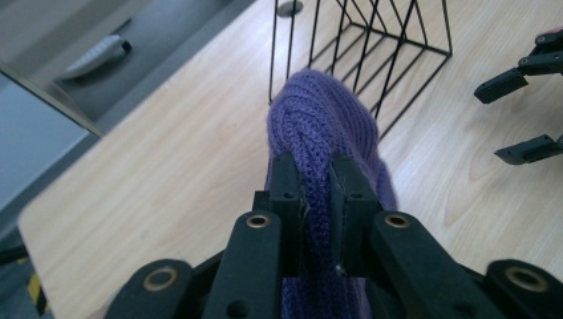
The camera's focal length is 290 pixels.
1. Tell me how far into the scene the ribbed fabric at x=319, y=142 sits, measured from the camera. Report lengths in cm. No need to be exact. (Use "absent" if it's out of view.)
approx. 10 centimetres
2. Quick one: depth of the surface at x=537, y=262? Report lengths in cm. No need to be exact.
approx. 25 centimetres
